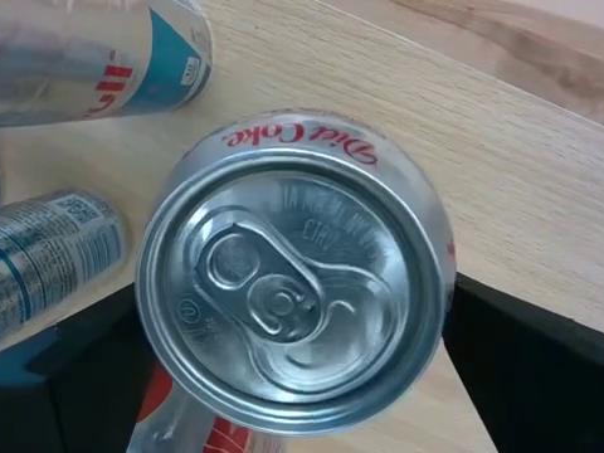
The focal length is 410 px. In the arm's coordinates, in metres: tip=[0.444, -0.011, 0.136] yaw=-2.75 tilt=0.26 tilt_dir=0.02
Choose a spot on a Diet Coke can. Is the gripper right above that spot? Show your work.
Diet Coke can: pixel (293, 296)
Where the gripper would land: (311, 297)
Gap right in the picture ≈ 0.000 m
Gap up in the picture ≈ 0.013 m
Picture right, in the arm's axes = (cos(yaw), sin(yaw)) = (cos(-2.75), sin(-2.75)) = (-0.924, -0.382)
Picture up, in the arm's axes = (-sin(yaw), cos(yaw)) = (0.382, -0.924)
Move = gap right * picture right + gap up * picture up = 0.000 * (-0.924, -0.382) + 0.013 * (0.382, -0.924) = (0.005, -0.012) m
Goal = tip + move = (0.444, -0.011) + (0.005, -0.012) = (0.449, -0.023) m
Distance to move = sqrt(0.005^2 + (-0.012)^2) = 0.013 m
Lined up (within 0.02 m)? 0.013 < 0.02, so yes
